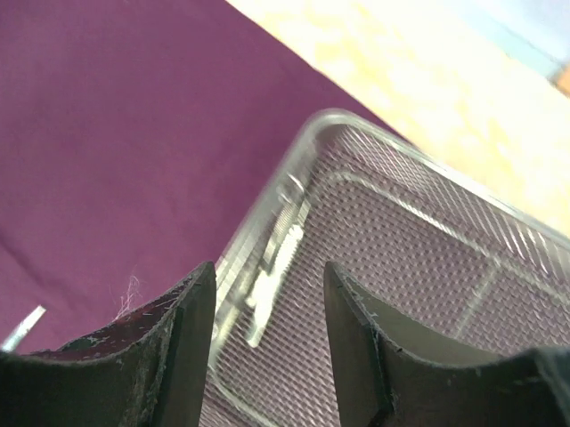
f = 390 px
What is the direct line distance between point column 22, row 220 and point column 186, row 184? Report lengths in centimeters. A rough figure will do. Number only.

15

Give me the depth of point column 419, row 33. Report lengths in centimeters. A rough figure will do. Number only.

34

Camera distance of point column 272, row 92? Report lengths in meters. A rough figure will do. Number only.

0.34

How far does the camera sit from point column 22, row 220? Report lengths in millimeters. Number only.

341

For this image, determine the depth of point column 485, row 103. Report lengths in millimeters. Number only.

333

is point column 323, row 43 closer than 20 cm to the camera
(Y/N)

N.

